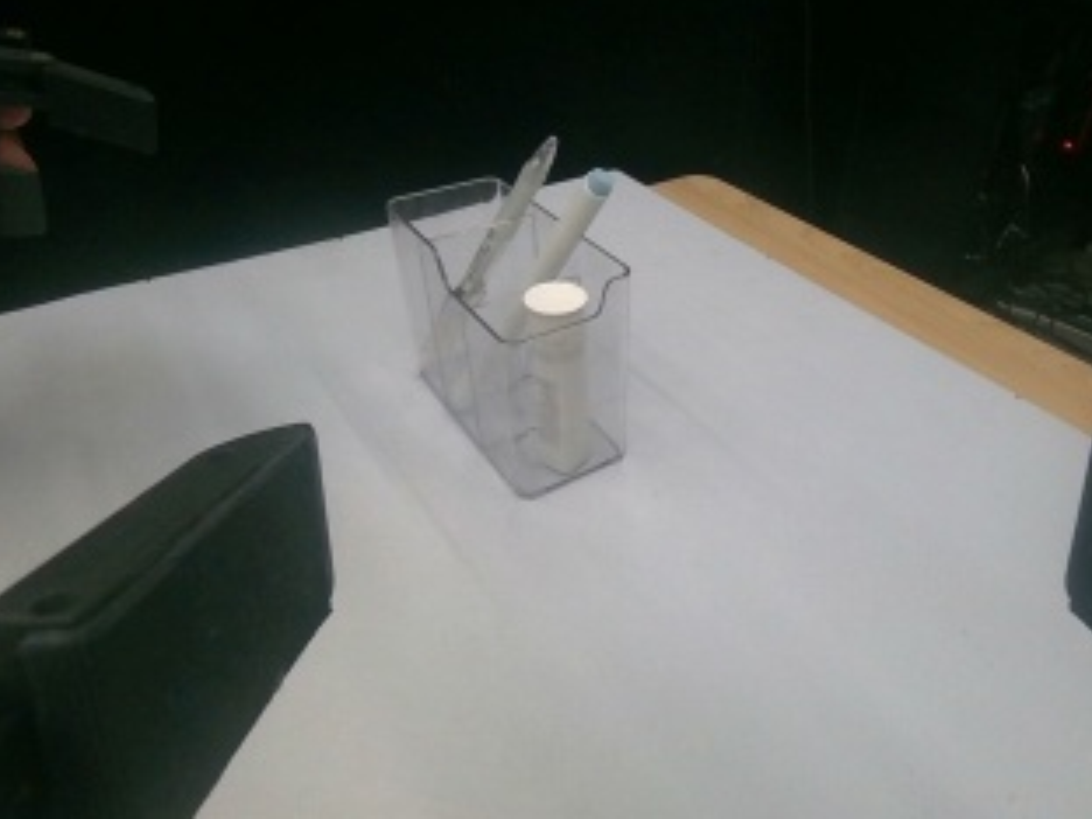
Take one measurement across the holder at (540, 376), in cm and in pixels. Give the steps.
Real size ~ 16.3 cm
Edges: (494, 179), (558, 484)
Apparent size = sqrt((558 - 494)**2 + (484 - 179)**2) = 312 px
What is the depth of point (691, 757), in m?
0.254
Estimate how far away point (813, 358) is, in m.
0.447
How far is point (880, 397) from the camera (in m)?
0.417
